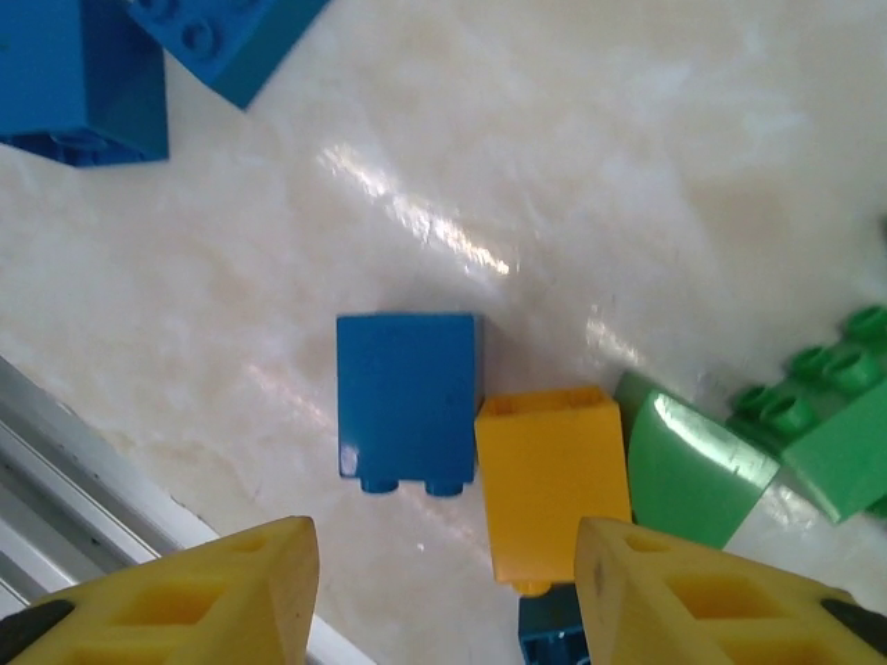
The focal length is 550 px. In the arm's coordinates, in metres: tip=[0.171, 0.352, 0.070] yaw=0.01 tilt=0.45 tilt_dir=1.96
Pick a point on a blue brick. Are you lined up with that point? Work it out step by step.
Blue brick: pixel (409, 416)
Going straight down, the gripper lands at: (469, 491)
Gap right in the picture ≈ -0.015 m
Gap up in the picture ≈ 0.016 m
Picture right, in the arm's axes = (cos(yaw), sin(yaw)) = (cos(0.01), sin(0.01)) = (1.000, 0.010)
Picture up, in the arm's axes = (-sin(yaw), cos(yaw)) = (-0.010, 1.000)
Move = gap right · picture right + gap up · picture up = -0.015 · (1.000, 0.010) + 0.016 · (-0.010, 1.000) = (-0.015, 0.016) m
New position = tip + move = (0.171, 0.352) + (-0.015, 0.016) = (0.156, 0.368) m
Length of the move = √((-0.015)² + 0.016²) = 0.022 m
Lined up (within 0.02 m)? 0.022 ≥ 0.02, so no
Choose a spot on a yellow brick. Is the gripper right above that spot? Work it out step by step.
Yellow brick: pixel (548, 485)
Going straight down, the gripper lands at: (469, 491)
Gap right in the picture ≈ 0.017 m
Gap up in the picture ≈ 0.002 m
Picture right, in the arm's axes = (cos(yaw), sin(yaw)) = (cos(0.01), sin(0.01)) = (1.000, 0.010)
Picture up, in the arm's axes = (-sin(yaw), cos(yaw)) = (-0.010, 1.000)
Move = gap right · picture right + gap up · picture up = 0.017 · (1.000, 0.010) + 0.002 · (-0.010, 1.000) = (0.017, 0.002) m
New position = tip + move = (0.171, 0.352) + (0.017, 0.002) = (0.188, 0.354) m
Length of the move = √(0.017² + 0.002²) = 0.017 m
Lined up (within 0.02 m)? 0.017 < 0.02, so yes
